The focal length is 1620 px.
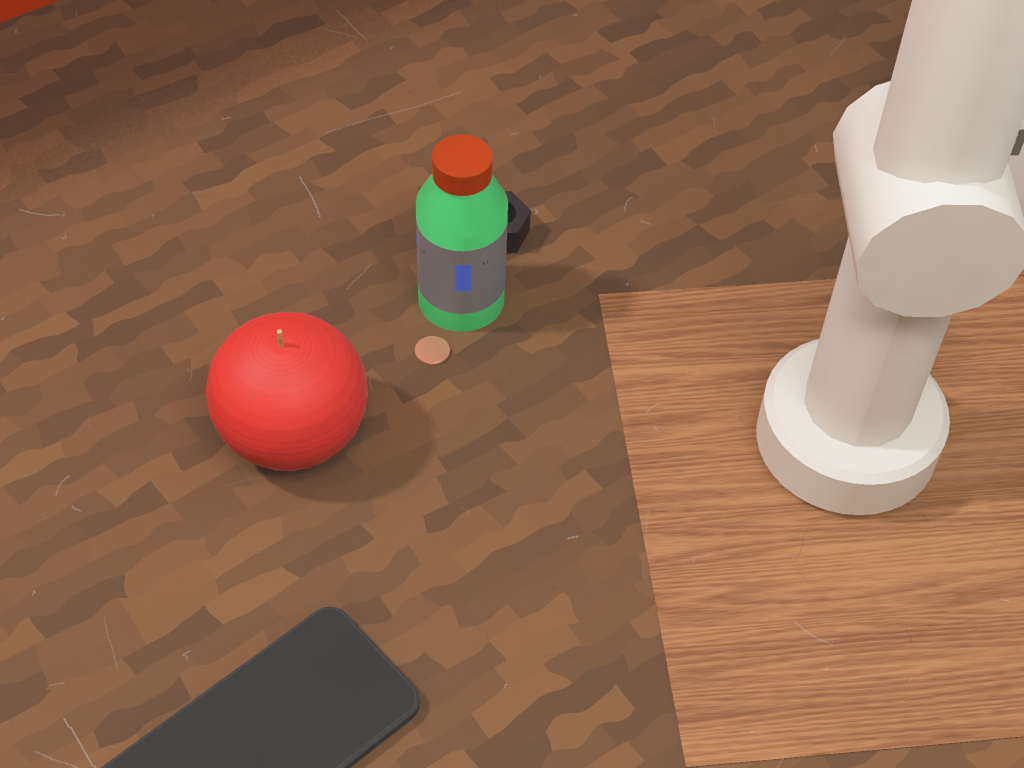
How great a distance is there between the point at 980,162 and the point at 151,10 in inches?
23.03

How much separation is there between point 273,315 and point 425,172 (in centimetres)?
19.1

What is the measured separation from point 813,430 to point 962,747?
16.4 centimetres

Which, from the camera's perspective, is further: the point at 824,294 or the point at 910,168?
the point at 824,294

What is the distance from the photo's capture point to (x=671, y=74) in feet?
3.283

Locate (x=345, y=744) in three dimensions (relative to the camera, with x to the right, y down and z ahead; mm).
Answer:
(-74, 159, 715)

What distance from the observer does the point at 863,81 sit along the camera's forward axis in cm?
100.2

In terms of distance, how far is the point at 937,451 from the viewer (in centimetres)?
79.1

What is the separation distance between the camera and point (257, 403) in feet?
2.494

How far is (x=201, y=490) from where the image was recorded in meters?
0.804

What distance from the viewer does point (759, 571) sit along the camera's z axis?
2.571 ft

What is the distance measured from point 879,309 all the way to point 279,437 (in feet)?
0.928

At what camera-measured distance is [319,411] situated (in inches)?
30.11

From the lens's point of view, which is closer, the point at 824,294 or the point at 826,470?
the point at 826,470

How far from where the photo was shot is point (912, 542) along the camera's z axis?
0.796 meters

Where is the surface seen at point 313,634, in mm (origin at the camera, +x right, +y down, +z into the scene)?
(-92, 116, 747)

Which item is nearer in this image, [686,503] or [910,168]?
[910,168]

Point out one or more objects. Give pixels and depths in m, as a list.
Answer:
- bottle (461, 237): 0.811 m
